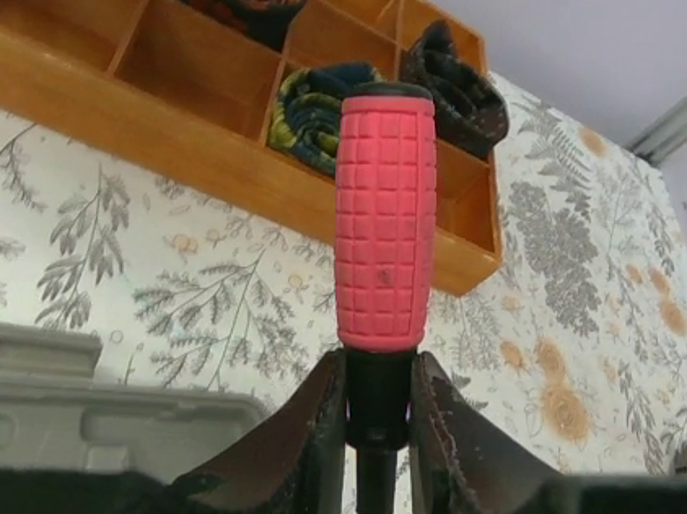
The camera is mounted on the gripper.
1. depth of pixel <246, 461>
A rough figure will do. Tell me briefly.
Maybe 8 centimeters.
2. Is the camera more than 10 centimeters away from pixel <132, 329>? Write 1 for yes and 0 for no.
1
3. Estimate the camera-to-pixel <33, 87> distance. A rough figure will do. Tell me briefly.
Pixel <33, 87> sits about 33 centimeters away.
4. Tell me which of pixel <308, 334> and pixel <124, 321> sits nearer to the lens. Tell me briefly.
That's pixel <124, 321>.
